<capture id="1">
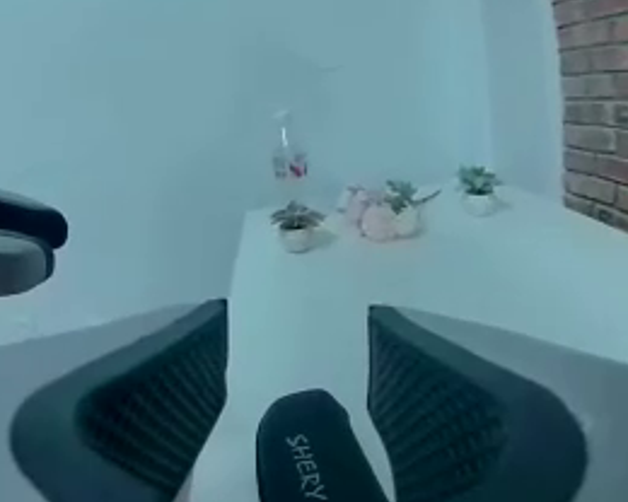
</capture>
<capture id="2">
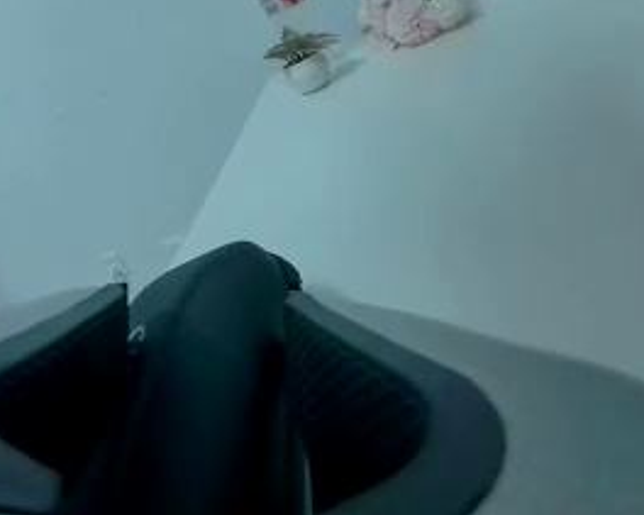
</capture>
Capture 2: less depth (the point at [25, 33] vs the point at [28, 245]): point at [25, 33]
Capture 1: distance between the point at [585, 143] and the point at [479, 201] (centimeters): 38
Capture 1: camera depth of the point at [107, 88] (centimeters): 77
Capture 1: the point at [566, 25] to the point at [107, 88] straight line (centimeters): 115
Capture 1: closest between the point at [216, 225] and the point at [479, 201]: point at [479, 201]
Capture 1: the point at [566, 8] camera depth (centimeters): 62
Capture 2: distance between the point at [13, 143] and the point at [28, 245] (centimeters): 44
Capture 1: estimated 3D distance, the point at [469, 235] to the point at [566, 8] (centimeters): 60
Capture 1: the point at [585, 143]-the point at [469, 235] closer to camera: point at [469, 235]
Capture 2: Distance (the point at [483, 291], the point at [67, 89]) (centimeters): 102
